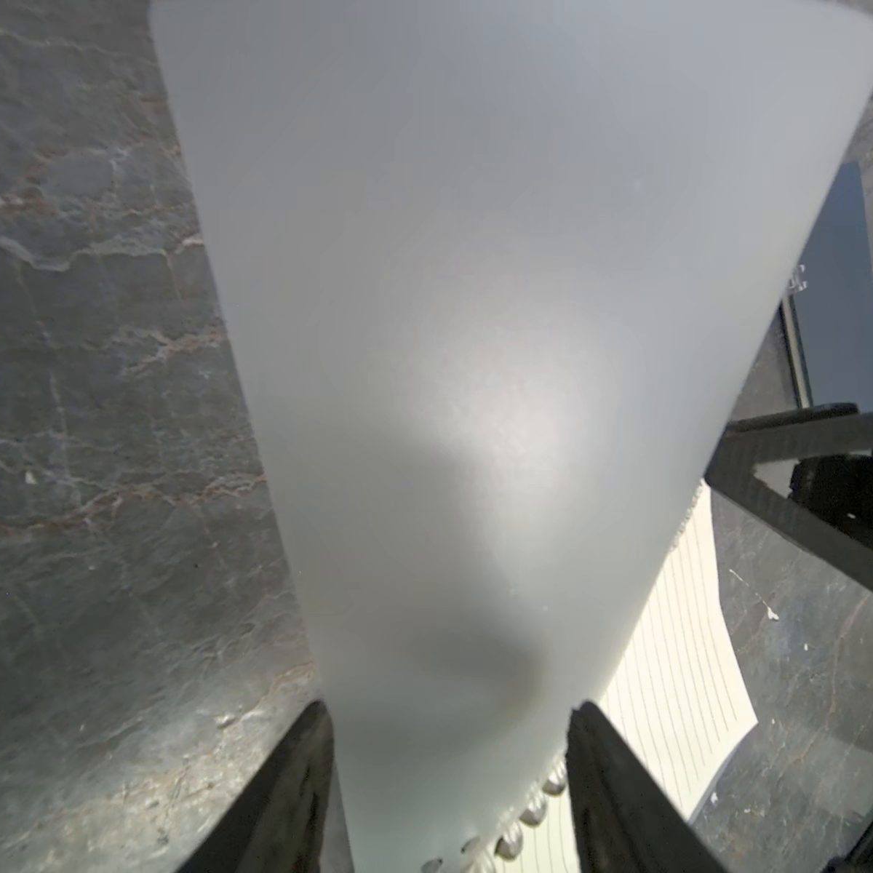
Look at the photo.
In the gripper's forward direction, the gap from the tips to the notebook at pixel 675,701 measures 94 mm.
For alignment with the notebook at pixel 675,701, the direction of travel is right.
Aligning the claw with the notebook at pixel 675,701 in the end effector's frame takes 105 mm right and 122 mm down.
